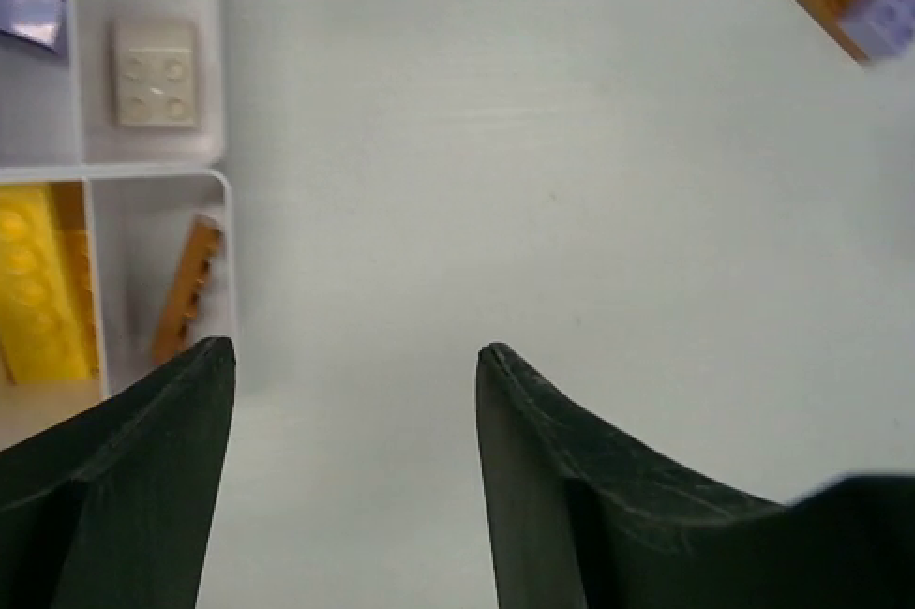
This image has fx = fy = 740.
To drag the yellow brick at 6,222 away from the centre of the photo, which way should it be pulled, right or left? Answer: left
Suppose the lilac lego at 891,8 gets towed away from the yellow brick at 6,222. Which side of the lilac lego at 891,8 is at the back, right or left? Answer: left
Does the lilac lego at 891,8 come before or after the image centre in a right-to-left scan? Answer: before
